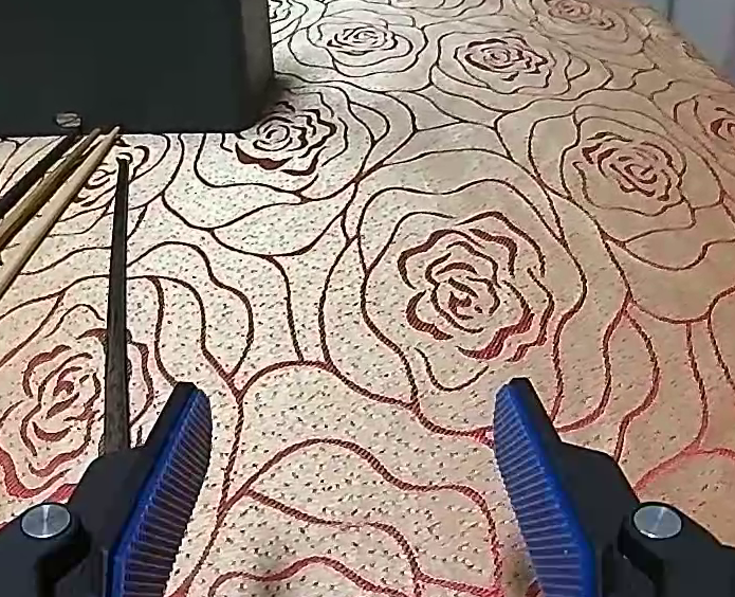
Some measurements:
[INFO] 3D distance between the spot at 610,267 and the spot at 110,174 (m): 0.230
[INFO] camera-nearest of the spot at 732,313 and the spot at 110,174: spot at 732,313
[INFO] deeper object, the spot at 576,268 vs the spot at 718,390: spot at 576,268
[INFO] the spot at 372,430 depth estimate (m): 0.184
[INFO] the spot at 481,87 depth (m): 0.359
[INFO] the spot at 610,267 depth estimate (m): 0.237
